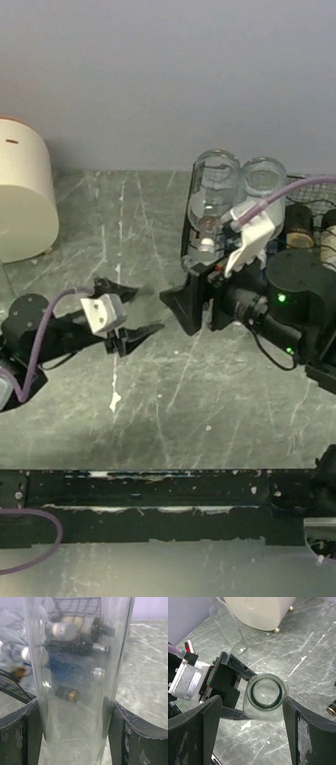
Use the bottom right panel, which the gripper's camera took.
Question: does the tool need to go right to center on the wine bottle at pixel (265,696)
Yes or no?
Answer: yes

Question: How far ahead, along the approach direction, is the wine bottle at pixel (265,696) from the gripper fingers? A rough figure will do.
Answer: 3 cm

